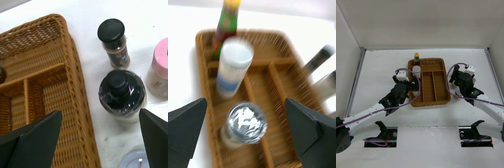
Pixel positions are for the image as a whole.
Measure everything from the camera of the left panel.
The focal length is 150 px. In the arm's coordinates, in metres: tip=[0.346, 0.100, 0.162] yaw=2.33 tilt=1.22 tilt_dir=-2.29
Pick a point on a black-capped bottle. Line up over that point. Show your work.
Black-capped bottle: at (121, 94)
Going straight down, the gripper lands at: (123, 127)
Offset right in the picture ≈ 0.020 m
Offset up in the picture ≈ 0.024 m
Picture right, in the arm's axes = (cos(yaw), sin(yaw)) = (cos(2.33), sin(2.33)) = (-0.688, 0.725)
Picture up, in the arm's axes = (-sin(yaw), cos(yaw)) = (-0.725, -0.688)
Move = offset right * picture right + offset up * picture up = 0.020 * (-0.688, 0.725) + 0.024 * (-0.725, -0.688) = (-0.031, -0.002) m
Goal = tip + move = (0.346, 0.100) + (-0.031, -0.002) = (0.315, 0.098) m
Length of the move = sqrt((-0.031)^2 + (-0.002)^2) = 0.031 m
Lined up before moving (within 0.02 m)? 0.031 >= 0.02, so no
